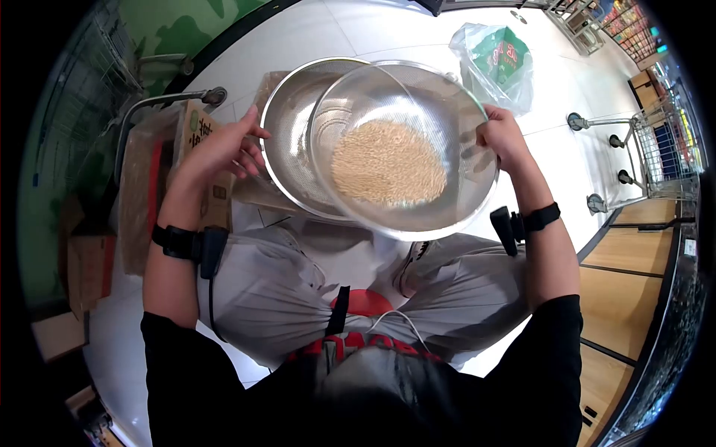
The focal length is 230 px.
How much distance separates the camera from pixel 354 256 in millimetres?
785

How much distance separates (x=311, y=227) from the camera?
76.5cm

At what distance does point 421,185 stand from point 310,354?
0.320 m

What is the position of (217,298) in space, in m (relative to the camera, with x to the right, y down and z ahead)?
(-0.218, 0.108, 0.270)

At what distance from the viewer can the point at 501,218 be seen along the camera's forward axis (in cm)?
28.0

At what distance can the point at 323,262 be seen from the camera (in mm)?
778

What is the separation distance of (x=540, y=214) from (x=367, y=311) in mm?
574

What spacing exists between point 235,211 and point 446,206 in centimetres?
74.6

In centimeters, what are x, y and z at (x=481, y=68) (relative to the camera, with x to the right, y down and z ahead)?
(25.9, -35.2, 37.4)

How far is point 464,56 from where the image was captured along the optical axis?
13.36 inches

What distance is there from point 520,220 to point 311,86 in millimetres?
513

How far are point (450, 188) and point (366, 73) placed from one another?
373 millimetres

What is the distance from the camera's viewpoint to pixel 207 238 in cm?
24.1

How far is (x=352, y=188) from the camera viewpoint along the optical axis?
0.344 m

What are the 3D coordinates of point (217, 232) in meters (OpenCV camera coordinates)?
(-0.190, 0.009, 0.248)

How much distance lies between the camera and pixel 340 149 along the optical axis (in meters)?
0.344

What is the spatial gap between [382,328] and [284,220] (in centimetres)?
50.1

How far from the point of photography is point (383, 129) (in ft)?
1.191
